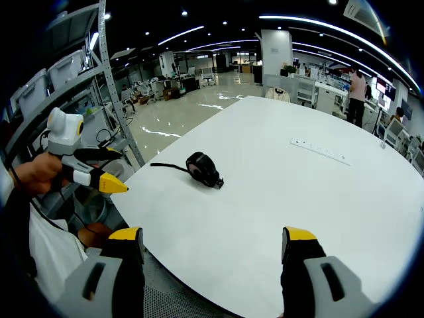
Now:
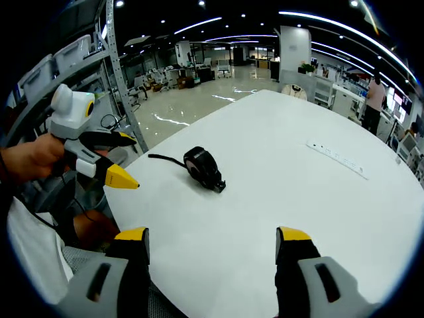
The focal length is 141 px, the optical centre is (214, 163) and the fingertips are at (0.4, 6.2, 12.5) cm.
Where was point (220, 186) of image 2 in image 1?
[219, 183]
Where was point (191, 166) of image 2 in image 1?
[194, 169]
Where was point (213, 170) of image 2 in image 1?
[213, 170]
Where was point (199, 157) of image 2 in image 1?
[200, 160]
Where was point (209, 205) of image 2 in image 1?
[210, 203]
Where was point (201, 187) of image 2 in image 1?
[202, 186]
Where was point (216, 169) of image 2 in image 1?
[215, 169]
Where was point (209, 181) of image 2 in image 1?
[210, 180]
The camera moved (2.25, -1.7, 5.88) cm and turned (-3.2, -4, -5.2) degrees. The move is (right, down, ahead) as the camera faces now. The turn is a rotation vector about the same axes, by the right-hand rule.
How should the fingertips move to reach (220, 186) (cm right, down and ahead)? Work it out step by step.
Same point in image 1: (219, 183)
Lens distortion: small
Without the rotation = (219, 183) rotated by (3.2, 4, 5.2) degrees = (227, 176)
Shift in y = 176 − 186 = -10 px
Pixels from centre = 176 − 163 = 13 px
Depth = (focal length × move down − pixels from centre × move ahead) / shift = (141 × (-1.7) − 13 × 5.88) / (-10) = (-239.7 − 76.44) / (-10) = -316.14 / (-10) = 31.6 cm
Right of the camera ≈ 1.2 cm
Down from the camera ≈ 5.3 cm
From the fingertips = (right, down, depth) − fingertips = (1.2, 5.3, 31.6) − (0.4, 6.2, 12.5) = (0.8, -0.9, 19.1) cm
Between the fingers? no
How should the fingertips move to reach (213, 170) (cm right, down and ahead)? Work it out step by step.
Same point in image 1: (213, 170)
Lens distortion: too large to triangulate
Estimated depth ≈ 30.8 cm
Right of the camera = (x − centre x) × depth / focal length = (213 − 214) × 30.8 / 141 = -0.2 cm
Down from the camera = (y − centre y) × depth / focal length = (170 − 163) × 30.8 / 141 = 1.5 cm
From the fingertips = (right, down, depth) − fingertips = (-0.2, 1.5, 30.8) − (0.4, 6.2, 12.5) = (-0.6, -4.7, 18.3) cm
Between the fingers? no
